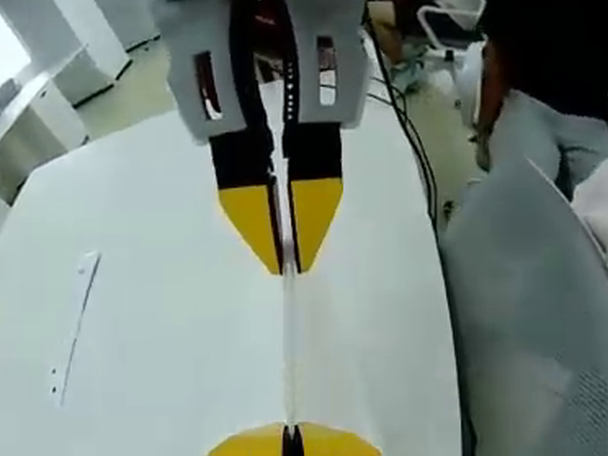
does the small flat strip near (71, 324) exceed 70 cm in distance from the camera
no
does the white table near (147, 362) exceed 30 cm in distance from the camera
yes
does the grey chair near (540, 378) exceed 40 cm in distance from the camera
no
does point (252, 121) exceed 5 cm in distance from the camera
yes
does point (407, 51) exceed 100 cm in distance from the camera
yes
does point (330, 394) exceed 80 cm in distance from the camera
no
